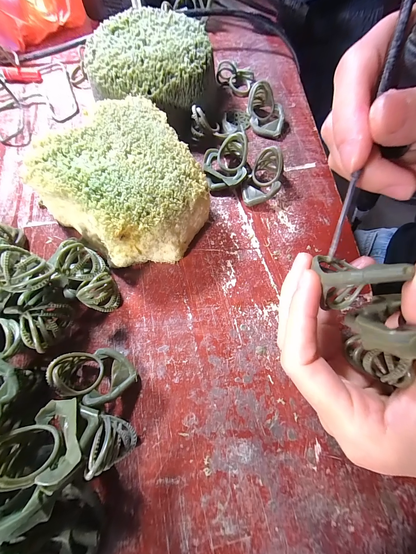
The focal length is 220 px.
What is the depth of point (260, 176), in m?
0.157
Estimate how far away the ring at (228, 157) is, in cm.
17.3
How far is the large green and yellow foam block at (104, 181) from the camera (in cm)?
15.4
